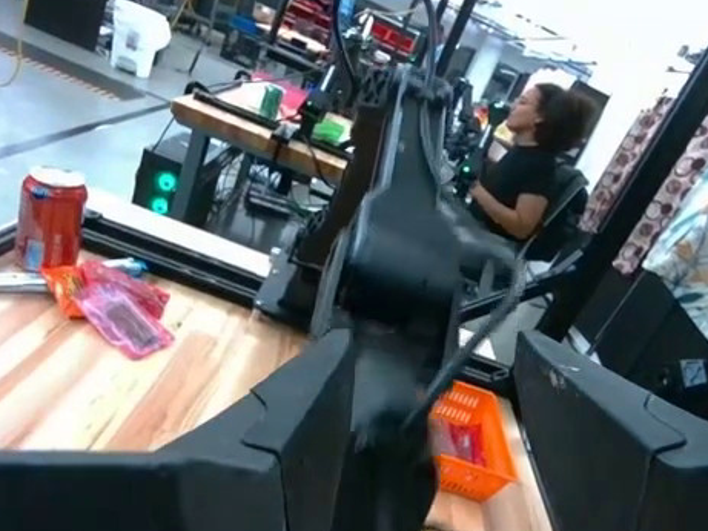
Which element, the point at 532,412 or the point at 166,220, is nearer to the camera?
the point at 532,412

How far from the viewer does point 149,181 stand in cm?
219.8

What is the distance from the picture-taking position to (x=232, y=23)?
5.237 m

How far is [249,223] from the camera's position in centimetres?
283.2

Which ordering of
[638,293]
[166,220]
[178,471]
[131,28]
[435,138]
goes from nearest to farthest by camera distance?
[178,471]
[435,138]
[166,220]
[638,293]
[131,28]

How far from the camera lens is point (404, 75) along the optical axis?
397 millimetres

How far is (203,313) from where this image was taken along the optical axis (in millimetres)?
693

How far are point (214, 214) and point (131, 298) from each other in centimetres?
217.9

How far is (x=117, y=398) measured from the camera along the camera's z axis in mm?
517

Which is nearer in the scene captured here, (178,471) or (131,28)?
(178,471)

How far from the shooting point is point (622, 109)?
4.418m

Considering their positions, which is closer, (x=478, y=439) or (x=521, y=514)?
(x=521, y=514)

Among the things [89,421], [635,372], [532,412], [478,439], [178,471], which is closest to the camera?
[178,471]

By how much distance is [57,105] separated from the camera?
3.690 metres

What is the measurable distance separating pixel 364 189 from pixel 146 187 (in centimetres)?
190.8

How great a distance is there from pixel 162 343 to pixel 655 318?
2.753 m

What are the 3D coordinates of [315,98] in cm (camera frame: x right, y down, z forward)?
(-13.3, -59.3, 179.2)

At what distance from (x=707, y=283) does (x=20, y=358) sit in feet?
8.977

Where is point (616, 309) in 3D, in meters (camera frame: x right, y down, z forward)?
(1.720, 0.286, 3.114)

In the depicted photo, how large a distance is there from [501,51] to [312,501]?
5300mm

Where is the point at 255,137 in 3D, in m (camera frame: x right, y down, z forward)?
(-0.320, -0.422, 1.673)

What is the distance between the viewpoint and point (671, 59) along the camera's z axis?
4.180 meters

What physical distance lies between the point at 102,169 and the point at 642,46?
4490 mm
